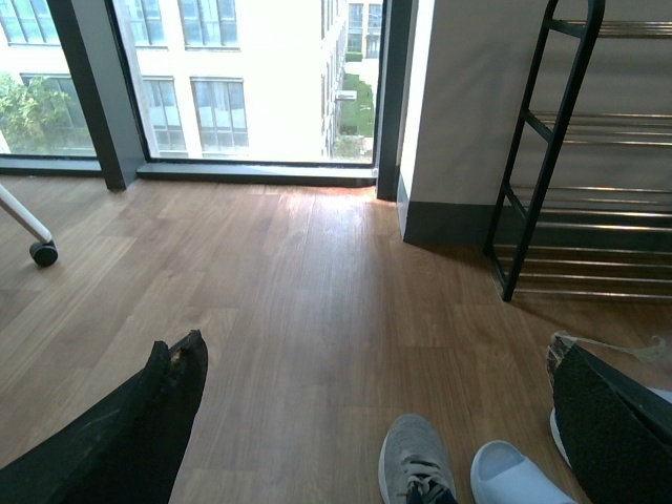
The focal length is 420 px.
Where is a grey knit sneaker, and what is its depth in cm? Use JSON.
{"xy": [414, 457], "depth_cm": 51.4}
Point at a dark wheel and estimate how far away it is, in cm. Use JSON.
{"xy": [43, 252], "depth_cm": 102.0}
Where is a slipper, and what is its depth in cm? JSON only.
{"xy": [505, 477], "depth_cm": 55.0}
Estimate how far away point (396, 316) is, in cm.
84.9
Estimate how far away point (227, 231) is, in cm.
116.5
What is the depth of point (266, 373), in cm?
73.6
